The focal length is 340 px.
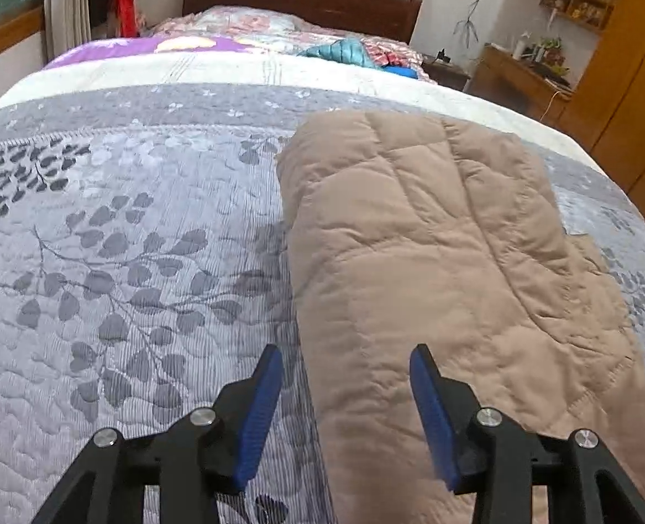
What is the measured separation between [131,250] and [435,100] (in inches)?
21.87

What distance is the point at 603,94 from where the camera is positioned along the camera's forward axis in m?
1.213

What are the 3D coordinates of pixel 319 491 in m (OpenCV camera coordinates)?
(-0.004, 0.125, 0.154)

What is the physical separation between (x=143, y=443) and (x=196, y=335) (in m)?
0.135

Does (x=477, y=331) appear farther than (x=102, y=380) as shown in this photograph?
No

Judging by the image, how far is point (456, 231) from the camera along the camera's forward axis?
0.160 metres

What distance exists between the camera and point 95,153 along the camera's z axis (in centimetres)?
28.9

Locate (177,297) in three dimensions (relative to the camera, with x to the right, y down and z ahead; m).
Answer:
(-0.098, 0.023, 0.212)

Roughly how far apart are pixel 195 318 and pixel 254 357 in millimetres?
47

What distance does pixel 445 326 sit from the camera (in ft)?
0.440

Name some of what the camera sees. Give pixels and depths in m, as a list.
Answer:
- bed [85, 262]: 0.207 m
- tan quilted jacket [444, 262]: 0.150 m

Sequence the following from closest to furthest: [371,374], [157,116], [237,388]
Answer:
[237,388]
[371,374]
[157,116]

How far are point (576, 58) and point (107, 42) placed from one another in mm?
3108

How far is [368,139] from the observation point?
184 mm

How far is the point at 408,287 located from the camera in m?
0.142

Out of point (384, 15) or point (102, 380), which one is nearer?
point (102, 380)

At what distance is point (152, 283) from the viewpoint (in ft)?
0.703

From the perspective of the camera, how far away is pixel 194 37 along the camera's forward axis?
833 mm
